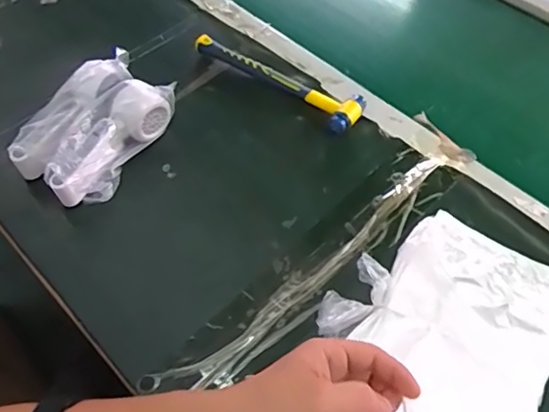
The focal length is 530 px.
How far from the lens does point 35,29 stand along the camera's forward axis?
77.0cm

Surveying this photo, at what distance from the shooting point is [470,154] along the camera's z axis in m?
0.62

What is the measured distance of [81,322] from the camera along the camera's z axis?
499mm

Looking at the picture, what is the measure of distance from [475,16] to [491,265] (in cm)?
51.9

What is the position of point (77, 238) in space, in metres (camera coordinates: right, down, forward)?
(-0.208, 0.034, 0.552)

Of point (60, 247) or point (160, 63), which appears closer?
point (60, 247)

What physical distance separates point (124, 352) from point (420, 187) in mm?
352

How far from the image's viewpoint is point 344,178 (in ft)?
2.00

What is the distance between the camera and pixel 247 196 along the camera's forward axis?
59.9 cm

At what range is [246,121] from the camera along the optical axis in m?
0.65

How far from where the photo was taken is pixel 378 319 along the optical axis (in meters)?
0.46

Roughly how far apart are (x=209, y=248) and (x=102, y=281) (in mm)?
114

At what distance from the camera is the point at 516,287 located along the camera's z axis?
0.46 meters

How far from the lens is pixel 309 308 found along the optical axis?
513mm

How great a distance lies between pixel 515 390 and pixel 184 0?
2.195 ft

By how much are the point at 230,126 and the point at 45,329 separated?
892mm

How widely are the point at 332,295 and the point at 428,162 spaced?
20.7 centimetres

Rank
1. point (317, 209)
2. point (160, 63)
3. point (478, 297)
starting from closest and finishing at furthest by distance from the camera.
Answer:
point (478, 297) < point (317, 209) < point (160, 63)

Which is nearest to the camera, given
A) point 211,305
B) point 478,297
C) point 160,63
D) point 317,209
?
point 478,297

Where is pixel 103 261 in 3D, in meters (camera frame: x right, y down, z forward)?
(-0.176, 0.057, 0.539)

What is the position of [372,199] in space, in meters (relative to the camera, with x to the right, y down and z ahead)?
(0.110, -0.007, 0.590)

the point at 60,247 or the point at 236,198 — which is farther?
the point at 236,198
